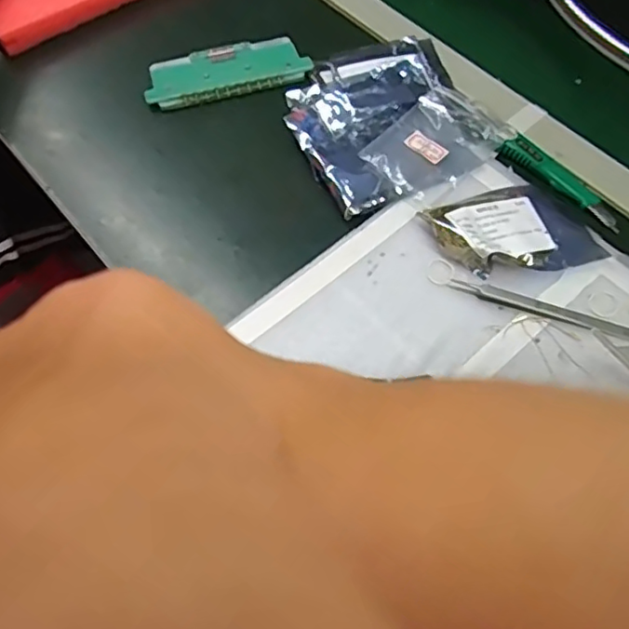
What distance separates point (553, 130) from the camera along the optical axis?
533mm

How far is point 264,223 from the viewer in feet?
1.611

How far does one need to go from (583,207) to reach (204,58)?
370 mm

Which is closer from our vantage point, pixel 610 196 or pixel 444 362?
pixel 444 362

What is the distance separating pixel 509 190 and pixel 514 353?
145mm

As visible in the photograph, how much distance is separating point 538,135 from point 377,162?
157mm

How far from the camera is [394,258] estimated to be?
1.525 ft

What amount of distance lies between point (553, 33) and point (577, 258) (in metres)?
0.566

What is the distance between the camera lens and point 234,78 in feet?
1.847

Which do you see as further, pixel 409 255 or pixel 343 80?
pixel 343 80

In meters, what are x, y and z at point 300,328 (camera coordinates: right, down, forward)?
(-0.010, 0.010, 0.434)

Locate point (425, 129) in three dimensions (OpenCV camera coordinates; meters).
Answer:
(0.096, -0.159, 0.516)

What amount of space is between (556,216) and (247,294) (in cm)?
25.5

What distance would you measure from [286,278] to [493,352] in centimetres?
16.1

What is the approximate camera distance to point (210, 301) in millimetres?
451

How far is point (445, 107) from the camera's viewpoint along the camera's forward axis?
0.525m

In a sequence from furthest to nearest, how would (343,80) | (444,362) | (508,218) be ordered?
(343,80), (508,218), (444,362)

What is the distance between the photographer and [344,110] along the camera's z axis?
1.723 feet

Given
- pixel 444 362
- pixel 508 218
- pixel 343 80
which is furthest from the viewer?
pixel 343 80

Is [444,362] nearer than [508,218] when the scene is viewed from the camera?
Yes

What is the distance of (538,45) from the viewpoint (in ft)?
2.911

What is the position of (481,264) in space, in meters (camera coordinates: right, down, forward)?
(0.126, -0.037, 0.451)

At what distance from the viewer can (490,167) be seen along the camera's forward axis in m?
0.501
